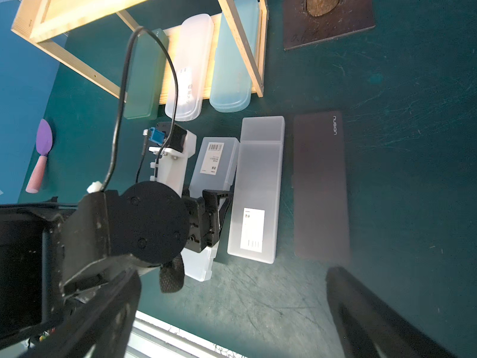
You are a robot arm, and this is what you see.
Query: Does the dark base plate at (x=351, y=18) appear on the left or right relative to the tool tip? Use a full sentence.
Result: In the photo, the dark base plate at (x=351, y=18) is found to the right of the gripper.
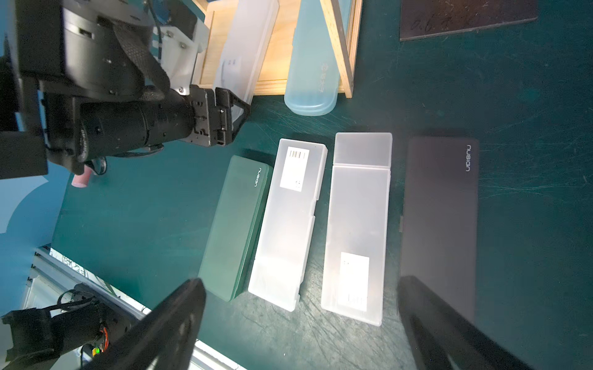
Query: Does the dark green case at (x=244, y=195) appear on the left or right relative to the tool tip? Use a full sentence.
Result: In the photo, the dark green case at (x=244, y=195) is found to the left of the gripper.
